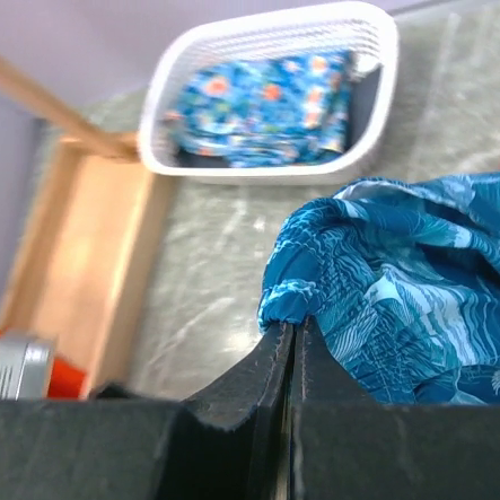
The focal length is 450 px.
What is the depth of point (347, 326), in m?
0.170
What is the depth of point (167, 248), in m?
0.674
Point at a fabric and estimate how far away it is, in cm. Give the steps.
Pixel: (260, 113)
Edge pixels: (168, 117), (347, 106)
Apparent size = sqrt((347 - 168)^2 + (117 - 106)^2) = 179 px
Physical size ≈ 25.8 cm
Distance from the camera = focal length * physical size / apparent size = 450 * 25.8 / 179 = 64.9 cm
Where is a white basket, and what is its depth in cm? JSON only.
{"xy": [357, 27], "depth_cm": 57.8}
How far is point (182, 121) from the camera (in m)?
0.643
